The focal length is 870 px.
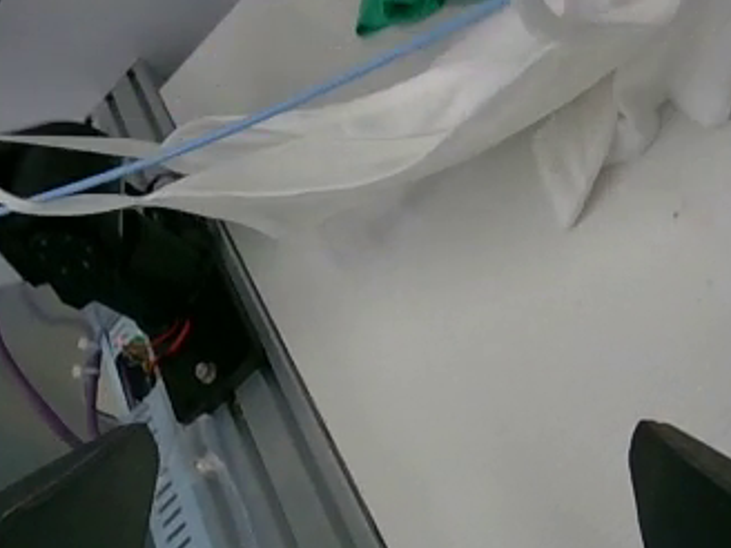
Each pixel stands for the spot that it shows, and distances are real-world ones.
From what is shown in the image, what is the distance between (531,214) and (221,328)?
0.677 ft

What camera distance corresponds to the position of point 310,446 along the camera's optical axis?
18.24 inches

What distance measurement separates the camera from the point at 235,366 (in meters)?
0.514

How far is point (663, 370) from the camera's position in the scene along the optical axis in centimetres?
35.8

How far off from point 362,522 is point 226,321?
0.172m

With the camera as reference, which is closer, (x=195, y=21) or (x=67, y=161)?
(x=67, y=161)

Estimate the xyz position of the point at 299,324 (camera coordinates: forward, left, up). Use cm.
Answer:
(51.5, 3.8, -3.0)

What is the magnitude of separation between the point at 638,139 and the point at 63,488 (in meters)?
0.362

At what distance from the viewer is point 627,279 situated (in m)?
0.389

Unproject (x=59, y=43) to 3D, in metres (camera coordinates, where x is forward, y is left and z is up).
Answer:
(0.776, 0.264, 0.198)

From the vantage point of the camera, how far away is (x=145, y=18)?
31.02 inches

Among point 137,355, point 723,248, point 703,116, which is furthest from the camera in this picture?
point 137,355

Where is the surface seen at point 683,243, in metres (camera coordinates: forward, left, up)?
(0.379, -0.140, 0.013)

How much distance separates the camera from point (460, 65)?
37.8cm

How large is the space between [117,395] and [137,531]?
48.0 centimetres

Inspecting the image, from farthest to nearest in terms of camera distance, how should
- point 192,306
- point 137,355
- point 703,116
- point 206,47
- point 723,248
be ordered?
point 206,47 → point 137,355 → point 192,306 → point 703,116 → point 723,248

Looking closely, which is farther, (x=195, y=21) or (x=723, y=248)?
(x=195, y=21)

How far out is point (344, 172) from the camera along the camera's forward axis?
0.400m

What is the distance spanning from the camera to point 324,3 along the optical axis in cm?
66.1

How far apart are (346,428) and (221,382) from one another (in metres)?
0.098

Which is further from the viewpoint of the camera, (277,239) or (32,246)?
(277,239)

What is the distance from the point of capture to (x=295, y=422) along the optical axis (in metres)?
0.480

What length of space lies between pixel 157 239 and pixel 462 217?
189mm
